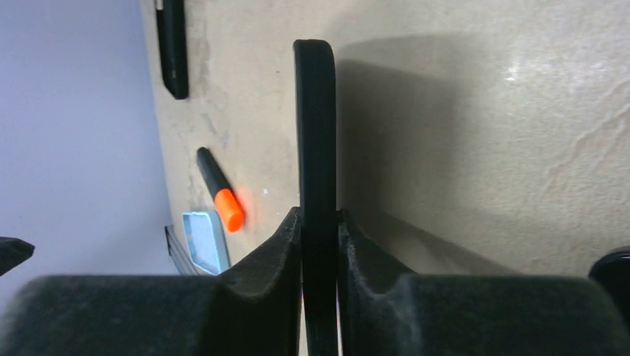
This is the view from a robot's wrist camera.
Prompt: the depth at the surface at column 180, row 254?
[1] 0.645 m
[2] 0.370 m
[3] 0.122 m
[4] 0.212 m
Response: 1

Prompt: depth check: the surface at column 93, row 195 beyond the surface at column 560, row 347?
[1] No
[2] Yes
Response: 2

Prompt: Estimate the camera's range to the surface at column 355, row 80.
[1] 0.090 m
[2] 0.281 m
[3] 0.159 m
Response: 3

Prompt: The surface at column 110, row 99 vs the surface at column 461, row 192: is the first one farther from the camera?
[1] No
[2] Yes
Response: 2

Prompt: What's the spatial distance between the surface at column 461, row 192 and the surface at column 110, row 99?
[1] 1.099 m
[2] 0.603 m
[3] 0.331 m
[4] 0.182 m
Response: 2

Prompt: Estimate the camera's range to the surface at column 336, row 341.
[1] 0.124 m
[2] 0.238 m
Response: 1

